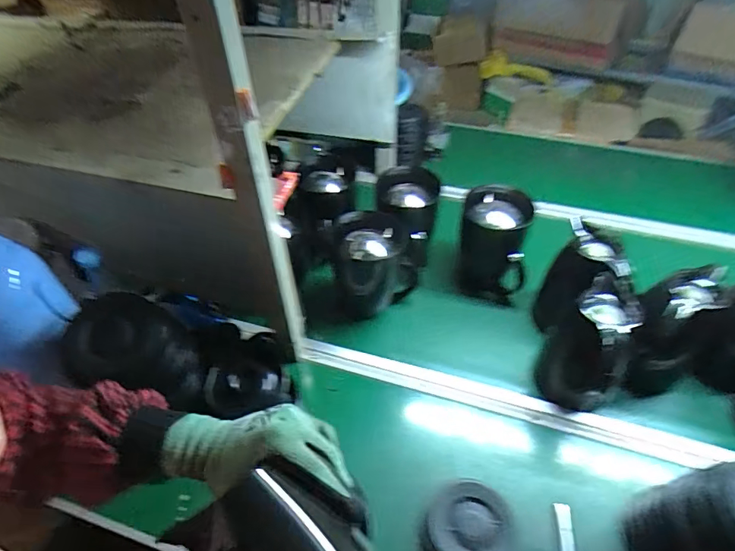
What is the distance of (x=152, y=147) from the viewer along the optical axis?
2.267 ft

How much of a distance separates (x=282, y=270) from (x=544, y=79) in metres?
1.815

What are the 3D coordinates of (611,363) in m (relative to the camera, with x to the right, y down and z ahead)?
(0.347, 0.125, 0.648)

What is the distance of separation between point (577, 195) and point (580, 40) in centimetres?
82.0

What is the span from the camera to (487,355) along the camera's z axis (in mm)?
772

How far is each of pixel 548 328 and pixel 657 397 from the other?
0.640 ft

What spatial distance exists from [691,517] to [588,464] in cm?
15.1

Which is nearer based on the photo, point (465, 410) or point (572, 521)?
point (572, 521)

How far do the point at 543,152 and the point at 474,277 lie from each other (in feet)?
1.729

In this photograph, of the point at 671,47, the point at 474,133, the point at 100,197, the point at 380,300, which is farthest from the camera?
the point at 671,47

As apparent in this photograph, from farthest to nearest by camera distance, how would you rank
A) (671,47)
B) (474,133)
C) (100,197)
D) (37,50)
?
(671,47)
(474,133)
(37,50)
(100,197)

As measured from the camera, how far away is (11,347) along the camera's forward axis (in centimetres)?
56.1

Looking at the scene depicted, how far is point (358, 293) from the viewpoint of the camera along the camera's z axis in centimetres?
85.1

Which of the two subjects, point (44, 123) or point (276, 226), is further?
point (44, 123)

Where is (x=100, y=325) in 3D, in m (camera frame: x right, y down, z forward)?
(-0.344, 0.064, 0.588)

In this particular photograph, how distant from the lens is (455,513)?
23.76 inches

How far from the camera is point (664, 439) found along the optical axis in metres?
0.670

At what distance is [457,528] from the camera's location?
0.591 metres

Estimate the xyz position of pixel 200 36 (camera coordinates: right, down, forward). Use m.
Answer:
(-0.171, -0.244, 0.466)

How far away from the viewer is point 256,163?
521 millimetres

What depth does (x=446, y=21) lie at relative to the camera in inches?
80.94

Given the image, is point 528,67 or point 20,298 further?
point 528,67

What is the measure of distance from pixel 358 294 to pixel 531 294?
314 mm
